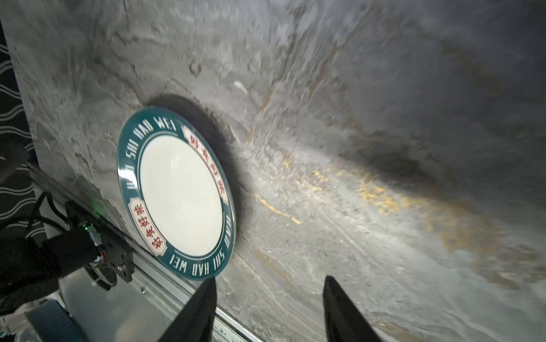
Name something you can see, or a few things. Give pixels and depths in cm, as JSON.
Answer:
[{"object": "plate", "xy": [181, 194], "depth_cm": 22.4}]

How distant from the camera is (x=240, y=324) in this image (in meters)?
0.249

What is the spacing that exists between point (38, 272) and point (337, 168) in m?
0.422

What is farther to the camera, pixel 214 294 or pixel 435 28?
pixel 435 28

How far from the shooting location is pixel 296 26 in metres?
0.136

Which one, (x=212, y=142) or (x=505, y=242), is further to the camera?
(x=212, y=142)

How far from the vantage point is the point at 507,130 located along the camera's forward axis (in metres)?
0.104

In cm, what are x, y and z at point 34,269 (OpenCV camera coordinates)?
(-33.3, 12.9, 28.7)

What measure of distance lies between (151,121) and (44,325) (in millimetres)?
812

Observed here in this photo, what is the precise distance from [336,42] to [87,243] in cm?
45.1

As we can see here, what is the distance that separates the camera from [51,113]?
1.156 ft

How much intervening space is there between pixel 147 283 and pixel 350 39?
1.319ft

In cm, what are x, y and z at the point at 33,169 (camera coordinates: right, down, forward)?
(-55.0, -0.2, 47.1)

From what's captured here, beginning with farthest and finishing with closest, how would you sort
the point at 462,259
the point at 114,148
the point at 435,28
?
the point at 114,148 > the point at 462,259 > the point at 435,28

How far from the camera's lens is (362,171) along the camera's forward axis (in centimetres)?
14.0

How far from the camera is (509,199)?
0.111 metres

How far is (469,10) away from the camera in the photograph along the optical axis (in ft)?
0.327

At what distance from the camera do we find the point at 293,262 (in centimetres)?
18.7
